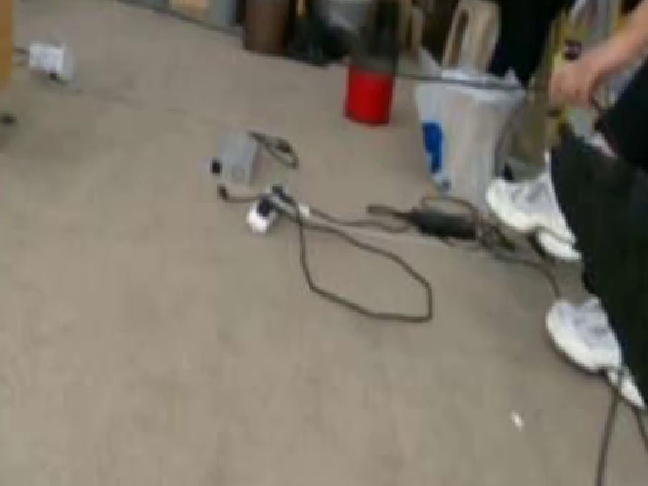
the spot at 394,2 camera depth (metres) = 4.11
nearer to lens (the spot at 272,42 / the spot at 438,372) = spot at 438,372
which farther the spot at 346,269 or the spot at 22,6 = spot at 22,6
